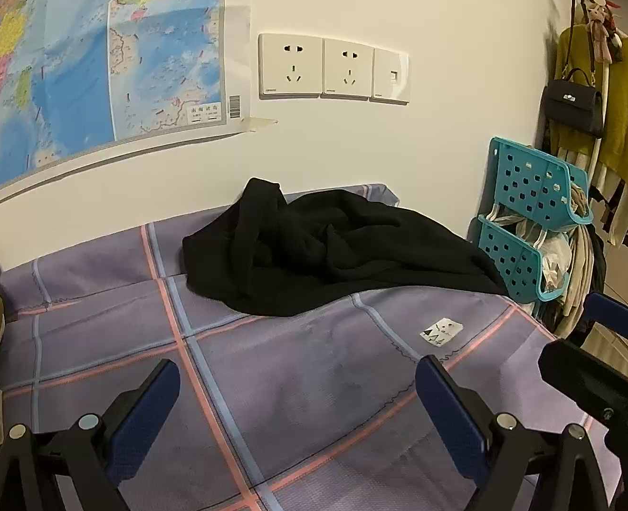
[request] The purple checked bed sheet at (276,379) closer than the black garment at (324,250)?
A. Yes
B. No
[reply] A.
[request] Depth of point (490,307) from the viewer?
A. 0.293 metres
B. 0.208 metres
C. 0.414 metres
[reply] A.
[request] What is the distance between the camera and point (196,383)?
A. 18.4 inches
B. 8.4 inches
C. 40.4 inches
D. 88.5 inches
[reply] B.
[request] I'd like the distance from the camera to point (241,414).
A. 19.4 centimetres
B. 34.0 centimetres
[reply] A.
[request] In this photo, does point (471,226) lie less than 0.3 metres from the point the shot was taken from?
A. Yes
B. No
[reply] B.
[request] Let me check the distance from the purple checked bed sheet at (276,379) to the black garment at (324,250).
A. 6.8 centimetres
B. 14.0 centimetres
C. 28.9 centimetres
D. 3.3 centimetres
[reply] B.
